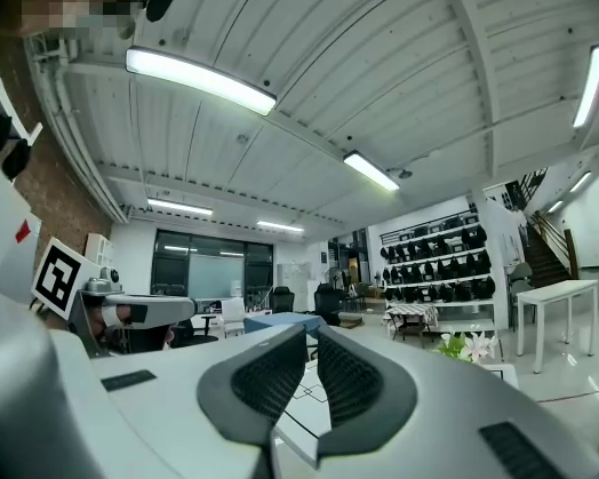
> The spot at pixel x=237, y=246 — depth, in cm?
Approximately 536.6 centimetres
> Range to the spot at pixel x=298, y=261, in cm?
Approximately 576.8 centimetres
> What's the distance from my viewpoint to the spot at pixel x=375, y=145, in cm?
Approximately 205.9 centimetres
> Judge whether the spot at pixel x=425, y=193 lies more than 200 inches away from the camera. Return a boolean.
False
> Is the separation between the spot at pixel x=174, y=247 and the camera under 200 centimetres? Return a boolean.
False
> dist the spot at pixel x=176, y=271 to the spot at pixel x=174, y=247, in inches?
Approximately 26.3 inches
